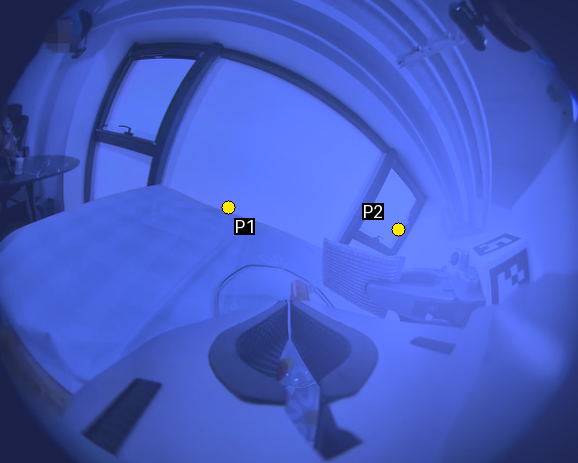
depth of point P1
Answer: It's about 1.02 m away.
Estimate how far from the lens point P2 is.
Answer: Close to 1.44 m.
